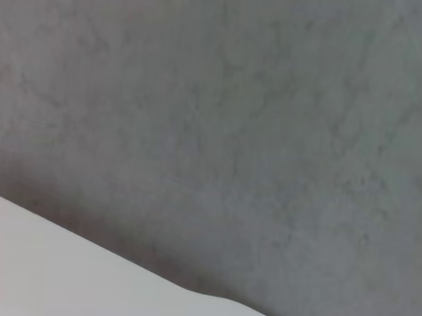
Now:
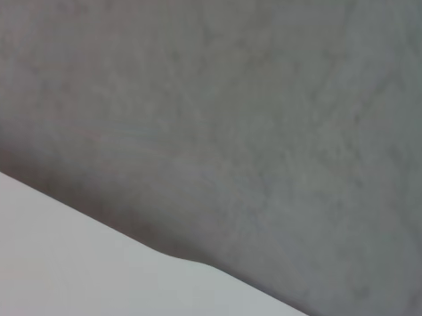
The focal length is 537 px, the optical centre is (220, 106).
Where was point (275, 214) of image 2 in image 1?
[299, 247]
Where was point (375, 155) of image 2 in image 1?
[400, 186]
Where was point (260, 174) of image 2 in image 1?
[282, 206]
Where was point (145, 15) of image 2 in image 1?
[164, 49]
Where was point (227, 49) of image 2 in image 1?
[246, 81]
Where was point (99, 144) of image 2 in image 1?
[119, 177]
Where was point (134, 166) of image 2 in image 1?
[155, 199]
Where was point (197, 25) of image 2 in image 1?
[215, 57]
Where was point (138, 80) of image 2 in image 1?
[157, 113]
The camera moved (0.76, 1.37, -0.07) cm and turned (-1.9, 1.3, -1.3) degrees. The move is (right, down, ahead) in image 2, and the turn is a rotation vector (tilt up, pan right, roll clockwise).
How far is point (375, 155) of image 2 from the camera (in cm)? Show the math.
In image 1: (400, 186)
Lens distortion: small
Without the rotation = (400, 186) rotated by (1.9, -1.3, 1.3) degrees = (384, 171)
Shift in y = 171 - 155 = 16 px
Pixels from centre = 171 - 106 = 65 px
Depth = (focal length * move down - pixels from centre * move ahead) / shift = (537 * 1.37 - 65 * (-0.07)) / 16 = (735.69 - (-4.55)) / 16 = 740.24 / 16 = 46.3 cm
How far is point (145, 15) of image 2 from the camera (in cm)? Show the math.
In image 1: (164, 49)
Lens distortion: small
Without the rotation = (164, 49) rotated by (1.9, -1.3, 1.3) degrees = (153, 29)
Shift in y = 29 - 15 = 14 px
Pixels from centre = 29 - 106 = -77 px
Depth = (focal length * move down - pixels from centre * move ahead) / shift = (537 * 1.37 - (-77) * (-0.07)) / 14 = (735.69 - 5.39) / 14 = 730.3 / 14 = 52.2 cm
